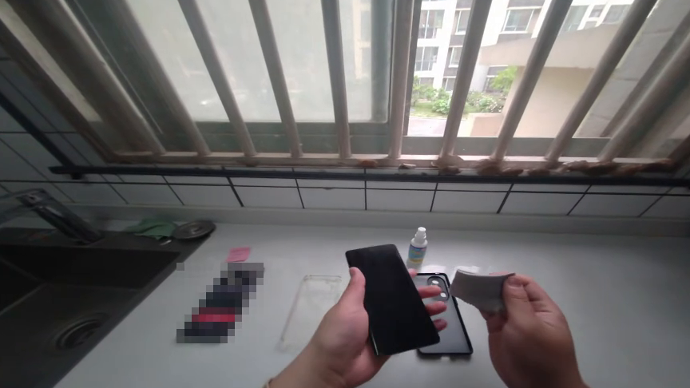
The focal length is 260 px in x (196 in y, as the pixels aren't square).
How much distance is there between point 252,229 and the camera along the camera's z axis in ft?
2.149

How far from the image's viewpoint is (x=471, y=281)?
0.912ft

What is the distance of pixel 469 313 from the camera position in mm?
373

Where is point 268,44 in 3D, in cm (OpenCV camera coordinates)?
(-11.4, -30.2, 43.1)

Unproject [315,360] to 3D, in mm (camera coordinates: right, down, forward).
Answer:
(-27, 212, 231)

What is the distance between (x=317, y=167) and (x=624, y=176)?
1.983 feet

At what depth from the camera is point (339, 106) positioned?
468 millimetres

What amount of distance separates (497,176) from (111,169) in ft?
2.797

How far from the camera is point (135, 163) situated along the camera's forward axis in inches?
24.59

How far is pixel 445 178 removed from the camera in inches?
20.33

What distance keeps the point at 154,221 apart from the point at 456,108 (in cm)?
73.0

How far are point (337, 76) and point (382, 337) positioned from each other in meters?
0.489

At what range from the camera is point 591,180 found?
47.2 centimetres

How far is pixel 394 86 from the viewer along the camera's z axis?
17.31 inches

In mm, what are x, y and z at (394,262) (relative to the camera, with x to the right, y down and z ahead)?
(67, 123, 330)

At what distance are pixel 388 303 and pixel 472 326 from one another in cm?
18.6

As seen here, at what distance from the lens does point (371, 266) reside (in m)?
0.328
